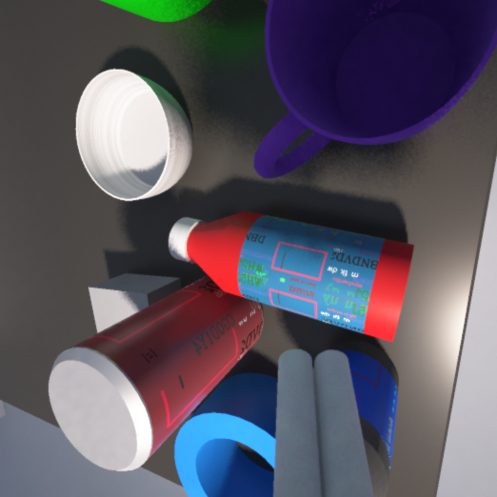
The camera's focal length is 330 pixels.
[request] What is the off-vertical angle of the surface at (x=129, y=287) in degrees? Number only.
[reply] 1
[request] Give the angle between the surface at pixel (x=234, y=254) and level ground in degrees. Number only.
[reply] 17
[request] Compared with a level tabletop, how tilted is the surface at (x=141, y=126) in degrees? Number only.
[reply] 0
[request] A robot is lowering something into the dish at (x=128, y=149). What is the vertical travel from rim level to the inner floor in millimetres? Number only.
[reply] 31
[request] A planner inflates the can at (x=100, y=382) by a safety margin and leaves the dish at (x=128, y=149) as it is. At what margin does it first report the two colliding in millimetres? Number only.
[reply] 68
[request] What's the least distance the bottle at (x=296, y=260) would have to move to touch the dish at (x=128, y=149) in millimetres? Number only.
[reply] 25
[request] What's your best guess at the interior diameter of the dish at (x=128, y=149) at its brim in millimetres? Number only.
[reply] 82
